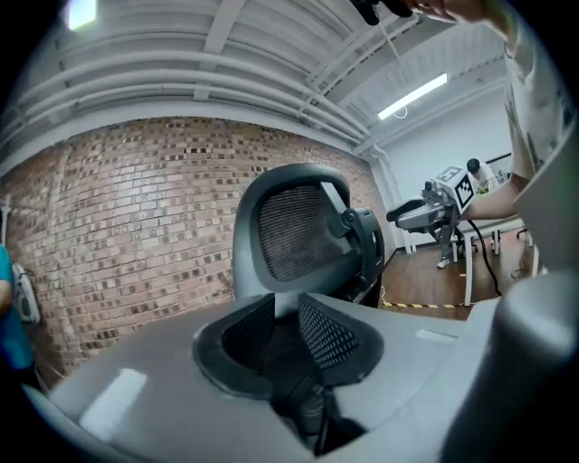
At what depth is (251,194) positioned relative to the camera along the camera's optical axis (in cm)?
17.3

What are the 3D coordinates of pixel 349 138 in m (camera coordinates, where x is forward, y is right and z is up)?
(2.023, 1.052, 1.605)

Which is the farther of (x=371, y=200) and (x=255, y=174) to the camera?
(x=371, y=200)

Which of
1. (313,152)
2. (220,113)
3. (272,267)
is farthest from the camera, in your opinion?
(313,152)

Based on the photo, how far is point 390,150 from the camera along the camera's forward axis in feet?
7.562

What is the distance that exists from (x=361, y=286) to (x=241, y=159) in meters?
1.232

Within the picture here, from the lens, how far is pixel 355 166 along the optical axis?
230.1cm

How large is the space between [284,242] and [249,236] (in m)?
0.047

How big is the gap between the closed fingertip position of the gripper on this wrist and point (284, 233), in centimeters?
9.1

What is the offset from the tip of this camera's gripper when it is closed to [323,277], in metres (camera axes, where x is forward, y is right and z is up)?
(0.043, 0.031, -0.003)

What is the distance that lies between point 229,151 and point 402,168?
10.421ft

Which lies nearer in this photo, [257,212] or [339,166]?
[257,212]

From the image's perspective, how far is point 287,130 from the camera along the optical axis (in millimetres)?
1446

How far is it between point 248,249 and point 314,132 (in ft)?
7.272

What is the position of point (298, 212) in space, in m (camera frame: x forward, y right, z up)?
(0.197, 0.013, 0.026)

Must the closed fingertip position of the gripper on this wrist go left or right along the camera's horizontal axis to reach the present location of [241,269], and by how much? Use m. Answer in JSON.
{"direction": "left", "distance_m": 0.068}

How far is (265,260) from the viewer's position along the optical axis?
16.6 cm

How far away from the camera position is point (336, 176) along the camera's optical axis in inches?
9.54

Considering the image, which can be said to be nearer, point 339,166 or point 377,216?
point 339,166

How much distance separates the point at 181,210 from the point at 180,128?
0.731 m

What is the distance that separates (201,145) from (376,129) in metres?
2.904

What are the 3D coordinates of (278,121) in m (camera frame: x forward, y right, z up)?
(1.390, -0.143, 1.312)

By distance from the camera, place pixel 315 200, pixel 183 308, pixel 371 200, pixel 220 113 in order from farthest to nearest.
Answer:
pixel 371 200, pixel 220 113, pixel 183 308, pixel 315 200

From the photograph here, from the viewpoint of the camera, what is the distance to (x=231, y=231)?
0.907 meters

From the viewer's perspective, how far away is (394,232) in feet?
8.855

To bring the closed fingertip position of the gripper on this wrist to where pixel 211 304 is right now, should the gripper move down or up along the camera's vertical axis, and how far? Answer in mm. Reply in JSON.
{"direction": "down", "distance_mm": 429}

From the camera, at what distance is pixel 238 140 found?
1.071 meters
